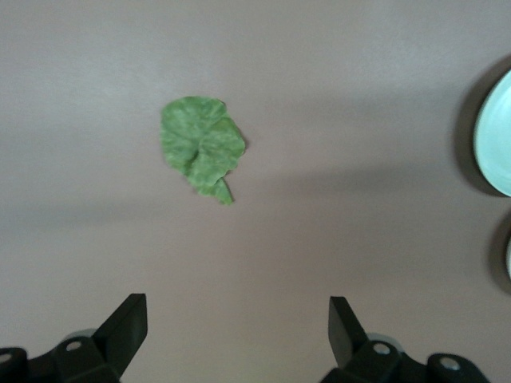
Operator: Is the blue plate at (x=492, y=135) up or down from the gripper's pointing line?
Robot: Go up.
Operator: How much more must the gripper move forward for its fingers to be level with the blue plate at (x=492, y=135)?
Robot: Still 25.4 centimeters.
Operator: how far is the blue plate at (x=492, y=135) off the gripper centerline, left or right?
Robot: Probably 32.0 centimeters to the right.
